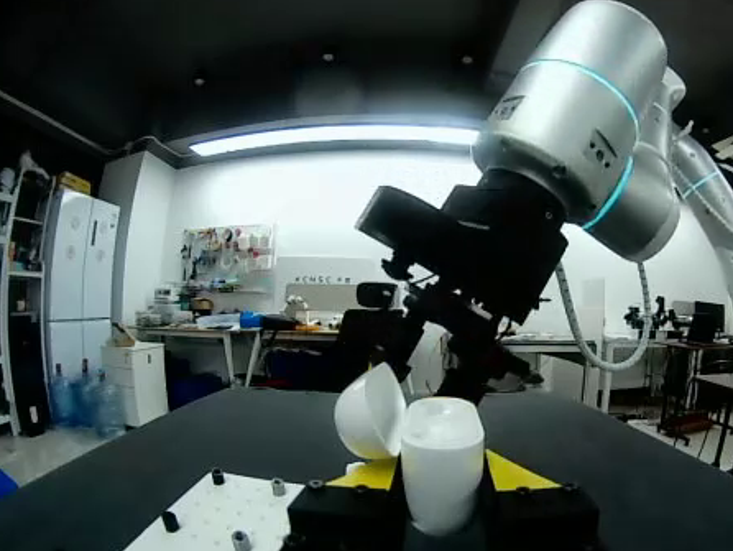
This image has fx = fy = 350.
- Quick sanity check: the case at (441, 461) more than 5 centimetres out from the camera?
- Yes
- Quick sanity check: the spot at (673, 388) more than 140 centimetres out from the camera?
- Yes
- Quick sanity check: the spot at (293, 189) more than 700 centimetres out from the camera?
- No
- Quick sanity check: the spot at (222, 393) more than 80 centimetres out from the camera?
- No
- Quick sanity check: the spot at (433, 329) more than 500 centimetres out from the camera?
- No
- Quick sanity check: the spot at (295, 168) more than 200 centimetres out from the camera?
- Yes
